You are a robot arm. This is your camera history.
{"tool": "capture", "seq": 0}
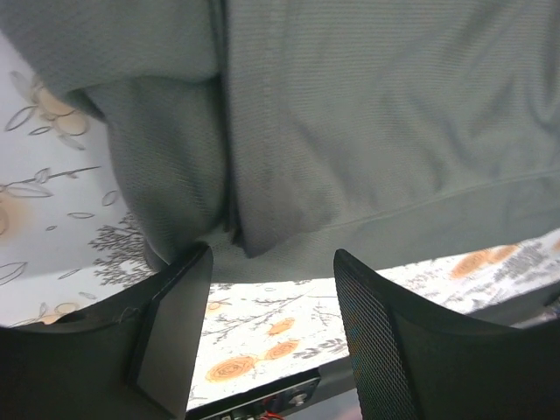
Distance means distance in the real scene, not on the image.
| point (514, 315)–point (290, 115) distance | 54 cm |
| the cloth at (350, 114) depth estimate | 13 cm |
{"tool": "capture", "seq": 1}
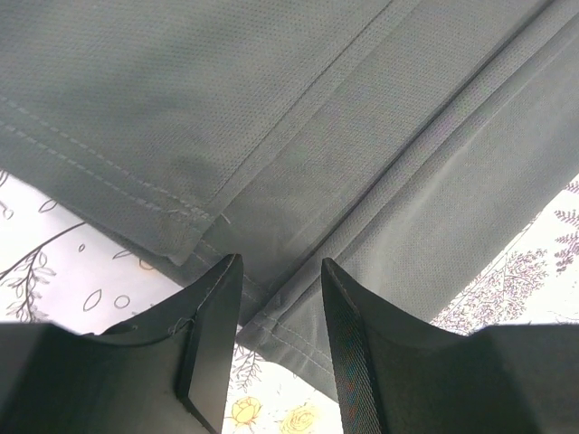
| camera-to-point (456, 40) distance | 15 cm |
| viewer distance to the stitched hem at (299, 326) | 17 cm |
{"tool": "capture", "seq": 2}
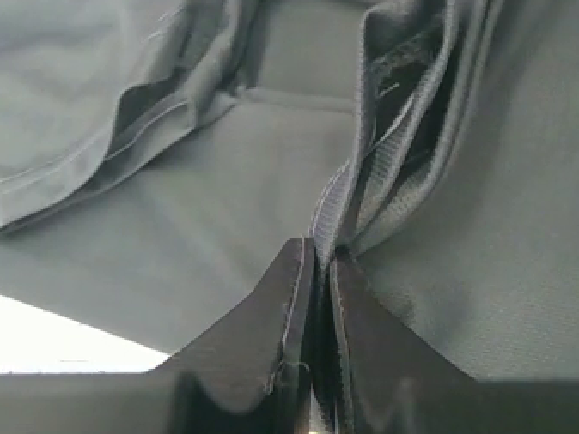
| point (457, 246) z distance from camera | 20 cm |
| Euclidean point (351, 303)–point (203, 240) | 15 cm |
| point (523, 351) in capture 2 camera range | 19 cm |
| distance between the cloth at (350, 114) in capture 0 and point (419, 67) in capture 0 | 3 cm |
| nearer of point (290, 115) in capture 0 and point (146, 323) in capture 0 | Point (146, 323) in capture 0 |
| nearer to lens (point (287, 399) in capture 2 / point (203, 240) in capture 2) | Point (287, 399) in capture 2 |
